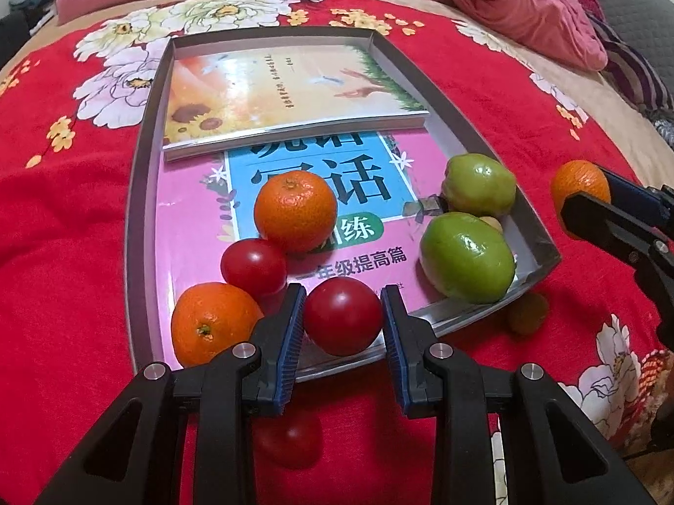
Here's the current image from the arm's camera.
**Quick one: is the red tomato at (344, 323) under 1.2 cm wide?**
No.

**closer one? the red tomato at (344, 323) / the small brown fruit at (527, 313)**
red tomato

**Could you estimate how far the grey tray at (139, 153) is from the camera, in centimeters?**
14.1

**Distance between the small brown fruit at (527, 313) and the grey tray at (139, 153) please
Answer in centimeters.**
24.1

